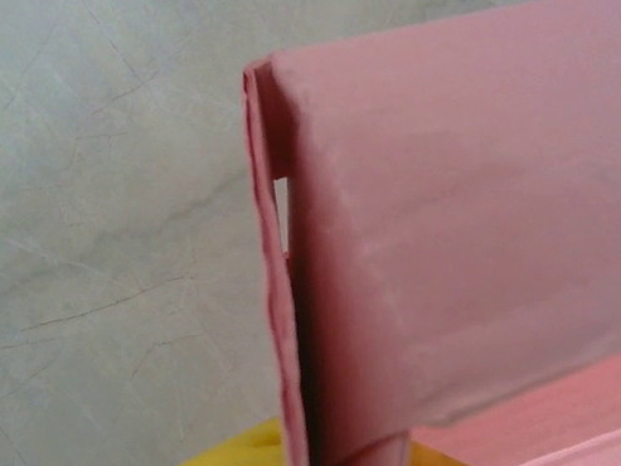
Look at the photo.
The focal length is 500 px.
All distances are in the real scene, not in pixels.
**Quick check: how far is the point at <237, 358> from the point at <173, 105>? Answer in a sentence.**
Taking depth into account, the point at <237, 358> and the point at <173, 105> are 0.074 meters apart.

**Depth to the point at <173, 105>, please. Answer in a sentence.**
Seen from the camera, the point at <173, 105> lies at a depth of 0.144 meters.

**What's the spatial distance between the point at <116, 389> and the point at <590, 440>? Answer in a sentence.**
A straight line from the point at <116, 389> to the point at <590, 440> would be 0.132 meters long.

**Depth of the point at <116, 389> from the viewer? Answer in a sentence.**
The point at <116, 389> lies at roughly 0.125 meters from the camera.

**Camera distance of the point at <237, 358>? Answer in a sentence.**
The point at <237, 358> lies at roughly 0.131 meters from the camera.

**how far is the point at <520, 417> from the point at <49, 207> in real life
Answer in a sentence.**
The distance separating the point at <49, 207> and the point at <520, 417> is roughly 0.140 meters.

